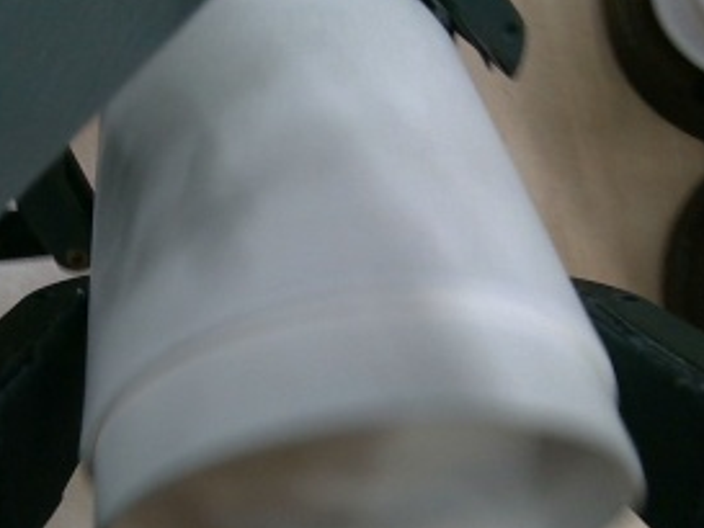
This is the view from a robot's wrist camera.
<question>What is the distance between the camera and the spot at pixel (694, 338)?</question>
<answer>0.079 metres</answer>
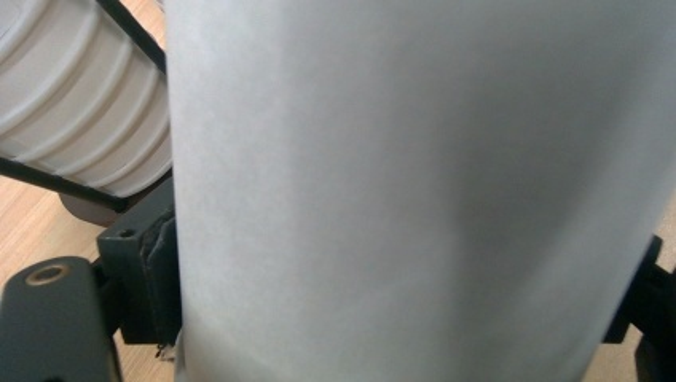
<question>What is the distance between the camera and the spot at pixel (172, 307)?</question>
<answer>0.074 metres</answer>
